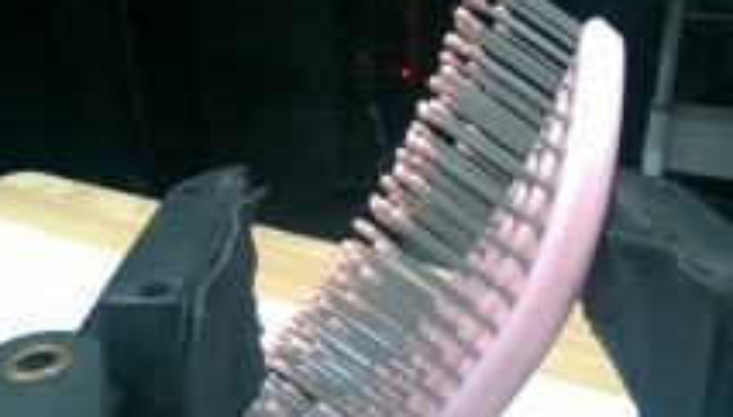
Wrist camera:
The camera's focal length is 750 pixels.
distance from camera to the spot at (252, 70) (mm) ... 1573
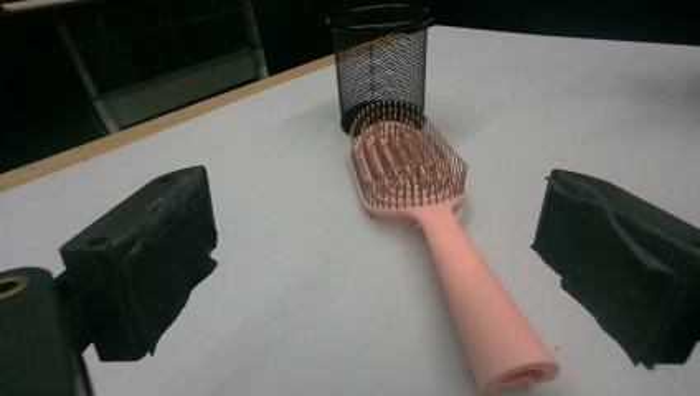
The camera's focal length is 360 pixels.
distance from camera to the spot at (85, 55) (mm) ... 1366
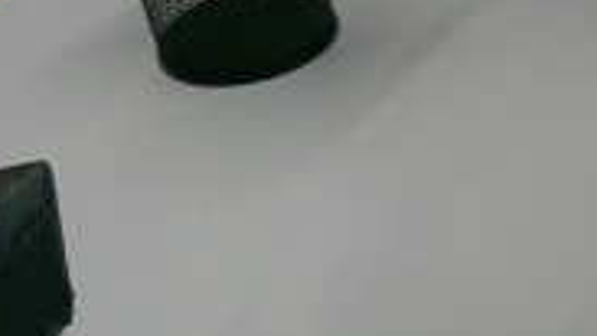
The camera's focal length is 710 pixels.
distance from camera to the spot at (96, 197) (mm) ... 256
